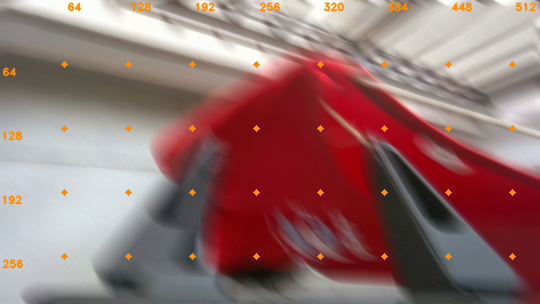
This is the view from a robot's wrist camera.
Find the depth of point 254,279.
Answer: 61.2 cm
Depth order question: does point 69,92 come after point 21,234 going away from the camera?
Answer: yes
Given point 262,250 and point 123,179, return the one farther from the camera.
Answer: point 123,179
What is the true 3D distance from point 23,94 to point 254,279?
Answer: 77.7 cm
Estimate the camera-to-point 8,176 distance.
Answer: 67.8 cm
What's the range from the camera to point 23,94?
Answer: 73.0 cm
